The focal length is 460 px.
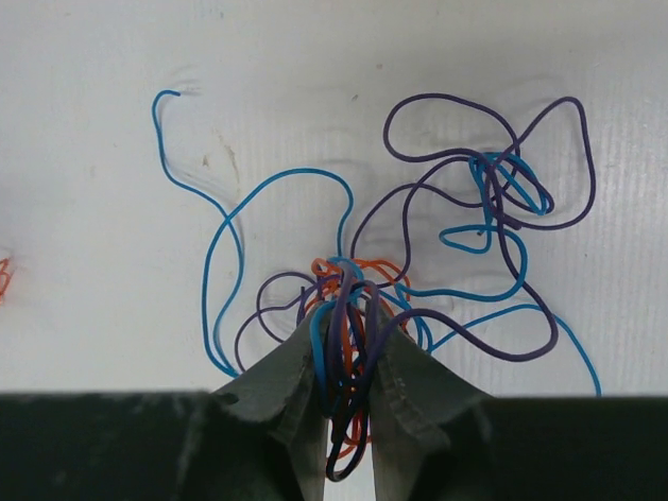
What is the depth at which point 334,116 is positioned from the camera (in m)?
0.212

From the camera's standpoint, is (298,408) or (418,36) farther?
(418,36)

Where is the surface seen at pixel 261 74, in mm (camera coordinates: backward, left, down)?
(-220, 35, -84)

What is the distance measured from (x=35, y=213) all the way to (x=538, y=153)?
0.957 ft

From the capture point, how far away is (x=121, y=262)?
0.903 ft

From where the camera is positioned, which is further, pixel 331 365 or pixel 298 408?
pixel 331 365

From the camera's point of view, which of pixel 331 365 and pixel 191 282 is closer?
pixel 331 365

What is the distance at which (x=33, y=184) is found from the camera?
0.286 m

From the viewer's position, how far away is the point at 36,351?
31.9 cm

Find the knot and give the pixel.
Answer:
(358, 281)

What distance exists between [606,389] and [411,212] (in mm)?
116

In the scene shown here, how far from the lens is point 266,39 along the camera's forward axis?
0.215 m

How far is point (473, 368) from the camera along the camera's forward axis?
0.216m

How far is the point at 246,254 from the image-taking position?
24.4cm

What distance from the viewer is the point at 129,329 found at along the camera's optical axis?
0.933ft

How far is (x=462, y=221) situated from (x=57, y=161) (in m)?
0.236

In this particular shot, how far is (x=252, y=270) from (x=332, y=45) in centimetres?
11.8

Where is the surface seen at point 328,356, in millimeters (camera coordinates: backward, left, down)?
(-110, 2, 25)
